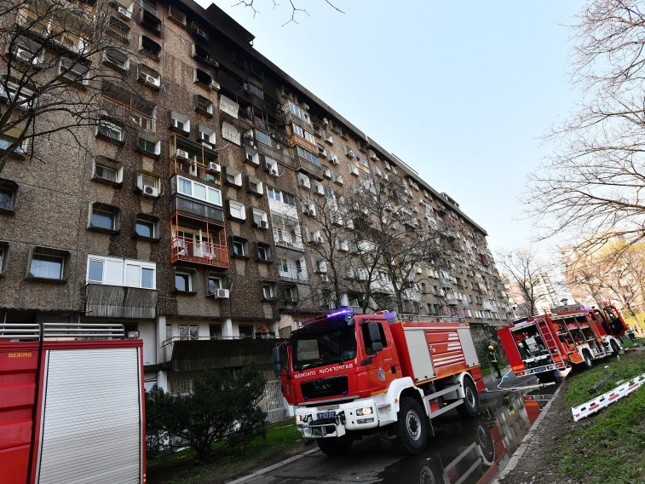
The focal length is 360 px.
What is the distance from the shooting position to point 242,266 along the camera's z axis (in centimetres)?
2196

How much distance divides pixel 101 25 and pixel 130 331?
1257 centimetres

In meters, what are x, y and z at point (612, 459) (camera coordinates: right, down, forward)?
(3.86, 2.90, 4.85)

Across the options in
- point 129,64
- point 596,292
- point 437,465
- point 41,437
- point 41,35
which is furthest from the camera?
point 596,292

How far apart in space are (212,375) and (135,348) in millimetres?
3426

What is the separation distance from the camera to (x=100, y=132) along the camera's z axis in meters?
17.9

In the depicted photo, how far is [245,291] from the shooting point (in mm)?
21290

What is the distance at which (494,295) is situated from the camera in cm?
6852

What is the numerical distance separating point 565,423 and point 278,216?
851 inches

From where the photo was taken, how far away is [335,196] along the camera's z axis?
98.2ft

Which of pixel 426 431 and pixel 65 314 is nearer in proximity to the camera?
pixel 426 431

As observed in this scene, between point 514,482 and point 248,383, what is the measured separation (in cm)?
750

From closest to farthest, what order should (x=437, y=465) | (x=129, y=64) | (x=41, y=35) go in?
(x=437, y=465) → (x=41, y=35) → (x=129, y=64)

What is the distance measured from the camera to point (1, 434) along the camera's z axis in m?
4.92

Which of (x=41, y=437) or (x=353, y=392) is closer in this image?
(x=41, y=437)

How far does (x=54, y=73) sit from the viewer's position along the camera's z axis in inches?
709

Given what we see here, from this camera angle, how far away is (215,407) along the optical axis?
880 centimetres

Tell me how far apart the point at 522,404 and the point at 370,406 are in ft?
24.8

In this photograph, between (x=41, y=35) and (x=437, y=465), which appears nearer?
(x=437, y=465)

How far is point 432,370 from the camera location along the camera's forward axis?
9.56 meters

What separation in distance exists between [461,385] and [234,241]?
16.1 m

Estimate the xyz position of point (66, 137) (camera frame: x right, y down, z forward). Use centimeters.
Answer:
(-1200, -488, 1661)

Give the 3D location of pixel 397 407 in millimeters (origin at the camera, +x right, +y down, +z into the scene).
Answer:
(1557, 3449, 7502)
